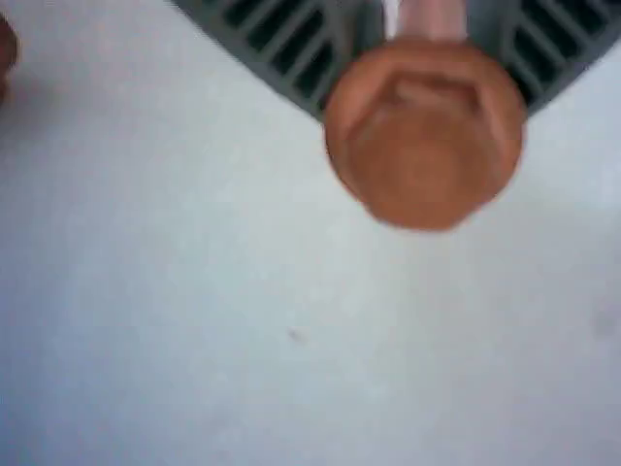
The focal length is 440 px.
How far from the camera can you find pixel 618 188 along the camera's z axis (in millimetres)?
123

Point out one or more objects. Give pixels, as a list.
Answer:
- copper-coloured flanged metal bolt [422, 136]
